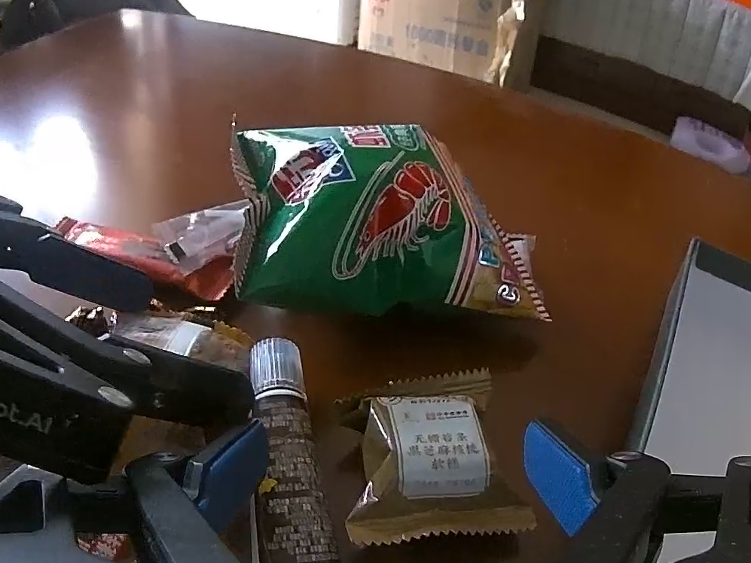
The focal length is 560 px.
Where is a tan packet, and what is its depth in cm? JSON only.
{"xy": [426, 454], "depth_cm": 16.6}
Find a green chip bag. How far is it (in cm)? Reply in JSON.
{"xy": [364, 220], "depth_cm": 20.5}
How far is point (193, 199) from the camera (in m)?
0.309
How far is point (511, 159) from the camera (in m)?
0.379
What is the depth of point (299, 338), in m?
0.235
